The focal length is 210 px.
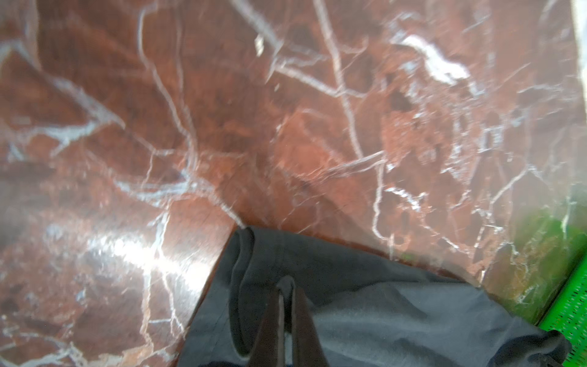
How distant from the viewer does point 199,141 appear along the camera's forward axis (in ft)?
0.396

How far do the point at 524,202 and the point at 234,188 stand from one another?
1.356ft

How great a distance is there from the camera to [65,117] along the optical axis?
3.82 inches

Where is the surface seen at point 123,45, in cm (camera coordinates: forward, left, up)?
(9.9, 8.2, 6.2)

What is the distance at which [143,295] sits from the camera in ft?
0.422

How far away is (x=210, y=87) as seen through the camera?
117 mm

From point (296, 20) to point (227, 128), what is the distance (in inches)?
2.95

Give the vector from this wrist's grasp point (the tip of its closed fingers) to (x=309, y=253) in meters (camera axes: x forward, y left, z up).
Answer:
(0.074, -0.015, -0.003)

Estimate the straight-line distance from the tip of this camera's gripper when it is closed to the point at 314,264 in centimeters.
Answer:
8.2

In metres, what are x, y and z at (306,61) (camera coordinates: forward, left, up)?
(0.133, -0.009, 0.074)

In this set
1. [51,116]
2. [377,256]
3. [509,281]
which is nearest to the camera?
[51,116]

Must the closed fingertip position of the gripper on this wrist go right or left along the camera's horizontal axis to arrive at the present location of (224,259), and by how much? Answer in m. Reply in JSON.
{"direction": "left", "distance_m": 0.047}

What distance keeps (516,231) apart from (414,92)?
307 millimetres

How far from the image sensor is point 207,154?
12.4 cm

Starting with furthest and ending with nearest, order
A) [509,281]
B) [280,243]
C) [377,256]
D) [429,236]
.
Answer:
[509,281] > [429,236] > [377,256] > [280,243]

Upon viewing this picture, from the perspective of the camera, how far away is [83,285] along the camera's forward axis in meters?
0.115

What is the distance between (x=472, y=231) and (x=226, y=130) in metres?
0.315

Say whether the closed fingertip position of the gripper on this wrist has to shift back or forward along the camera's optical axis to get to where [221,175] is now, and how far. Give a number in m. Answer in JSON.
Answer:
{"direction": "forward", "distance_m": 0.036}

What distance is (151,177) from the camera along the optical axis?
0.116m

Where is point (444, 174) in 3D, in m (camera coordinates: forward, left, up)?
(0.214, -0.159, 0.009)

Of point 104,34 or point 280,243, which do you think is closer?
point 104,34

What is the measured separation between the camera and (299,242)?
0.162m

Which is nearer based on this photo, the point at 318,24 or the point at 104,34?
the point at 104,34

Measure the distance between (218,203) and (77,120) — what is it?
7.7cm

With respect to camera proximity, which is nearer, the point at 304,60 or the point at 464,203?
the point at 304,60

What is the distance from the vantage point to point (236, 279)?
14.6 cm

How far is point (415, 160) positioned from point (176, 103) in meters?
0.198
